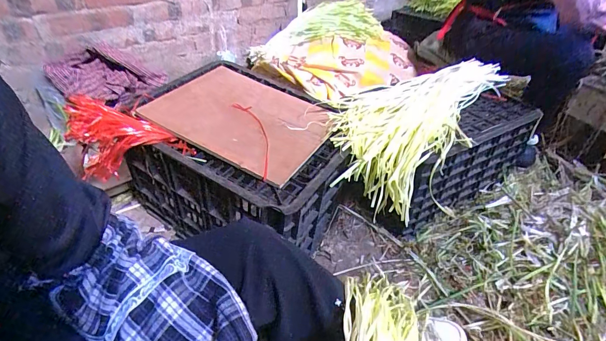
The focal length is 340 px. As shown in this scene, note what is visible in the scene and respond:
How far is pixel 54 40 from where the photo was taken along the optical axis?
95.2 centimetres

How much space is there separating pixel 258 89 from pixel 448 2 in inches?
73.68

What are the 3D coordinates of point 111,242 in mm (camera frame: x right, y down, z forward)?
(-195, 73, 342)

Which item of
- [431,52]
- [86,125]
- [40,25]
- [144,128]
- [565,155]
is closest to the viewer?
[86,125]

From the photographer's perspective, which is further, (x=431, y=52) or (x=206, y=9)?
(x=431, y=52)

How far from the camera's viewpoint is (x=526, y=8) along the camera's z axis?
3.912 ft

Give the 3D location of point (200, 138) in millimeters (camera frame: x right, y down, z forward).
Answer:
(-214, -66, 702)

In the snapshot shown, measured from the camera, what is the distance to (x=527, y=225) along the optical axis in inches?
35.02

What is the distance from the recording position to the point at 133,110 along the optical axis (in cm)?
77.0

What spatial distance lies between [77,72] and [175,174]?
1.768ft

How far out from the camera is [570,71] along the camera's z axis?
1.173 m

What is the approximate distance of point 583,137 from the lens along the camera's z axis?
3.890 ft

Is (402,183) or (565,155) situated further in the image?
(565,155)

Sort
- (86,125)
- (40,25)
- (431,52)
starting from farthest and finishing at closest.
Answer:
(431,52)
(40,25)
(86,125)

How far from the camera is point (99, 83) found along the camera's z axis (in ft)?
3.167

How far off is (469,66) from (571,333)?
0.723m

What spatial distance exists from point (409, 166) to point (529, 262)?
0.420 m

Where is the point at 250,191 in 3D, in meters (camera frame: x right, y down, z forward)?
(-0.097, 0.039, 0.616)

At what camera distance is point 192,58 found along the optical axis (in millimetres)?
1293

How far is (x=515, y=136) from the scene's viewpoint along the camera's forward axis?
0.917 meters

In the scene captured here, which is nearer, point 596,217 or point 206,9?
point 596,217

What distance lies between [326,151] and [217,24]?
32.46 inches

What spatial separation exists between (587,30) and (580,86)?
0.232 metres
